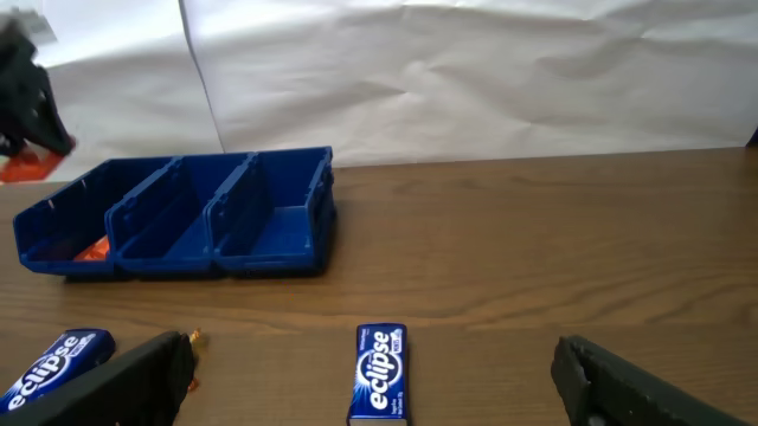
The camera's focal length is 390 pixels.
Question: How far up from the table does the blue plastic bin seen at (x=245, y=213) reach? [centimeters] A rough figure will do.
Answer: 8 cm

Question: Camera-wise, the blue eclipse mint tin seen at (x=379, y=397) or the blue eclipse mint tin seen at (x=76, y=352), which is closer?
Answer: the blue eclipse mint tin seen at (x=379, y=397)

